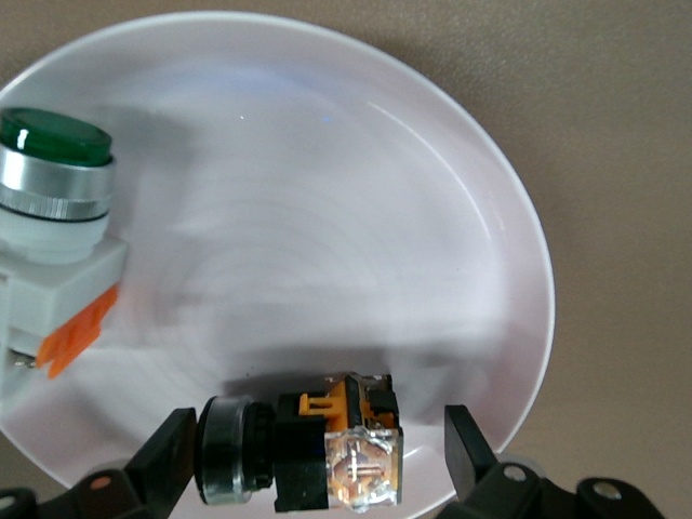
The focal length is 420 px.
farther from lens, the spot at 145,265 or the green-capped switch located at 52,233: spot at 145,265
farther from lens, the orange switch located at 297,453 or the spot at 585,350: spot at 585,350
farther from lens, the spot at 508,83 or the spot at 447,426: spot at 447,426
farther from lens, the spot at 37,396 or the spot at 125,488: spot at 37,396
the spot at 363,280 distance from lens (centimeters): 13.8
